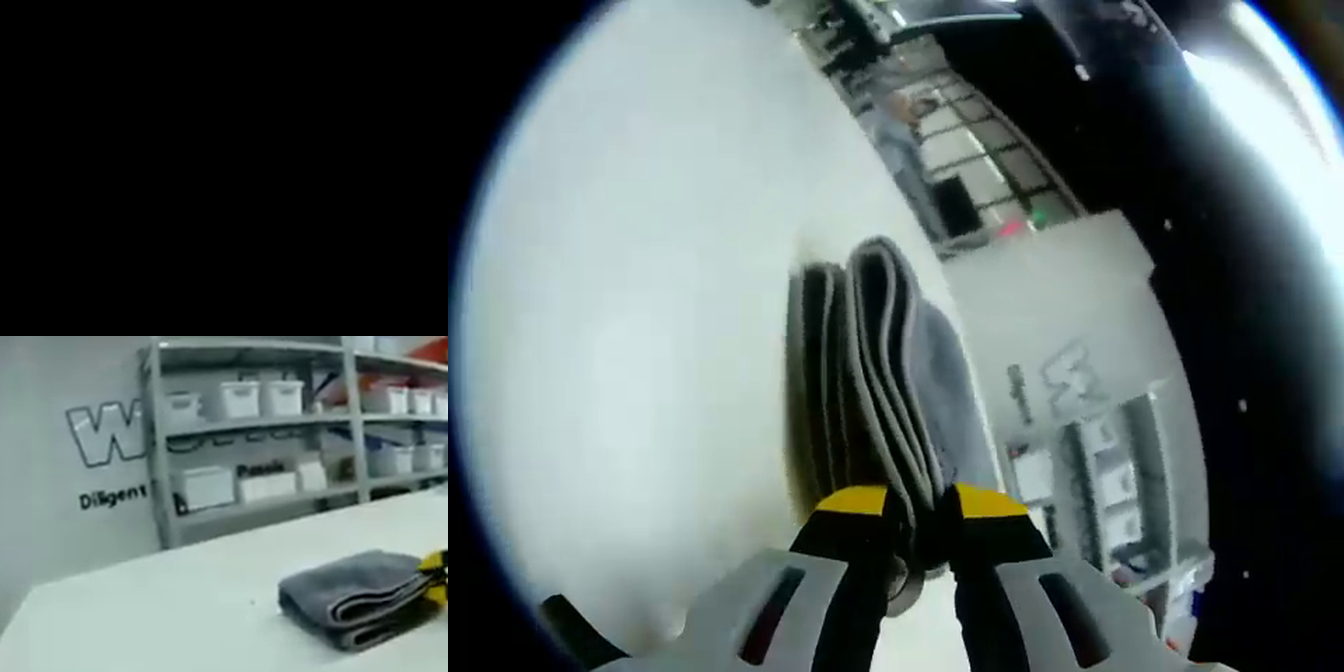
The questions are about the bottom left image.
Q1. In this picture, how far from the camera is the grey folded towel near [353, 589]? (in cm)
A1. 39.1 centimeters.

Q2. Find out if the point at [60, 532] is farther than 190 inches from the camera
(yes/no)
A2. No.

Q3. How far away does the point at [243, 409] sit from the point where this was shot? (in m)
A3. 2.305 meters.

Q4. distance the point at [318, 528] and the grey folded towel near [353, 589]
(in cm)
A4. 64.7 centimeters.

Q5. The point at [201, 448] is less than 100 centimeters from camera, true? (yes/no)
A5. No.

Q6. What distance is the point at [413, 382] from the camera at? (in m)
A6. 3.662 meters.

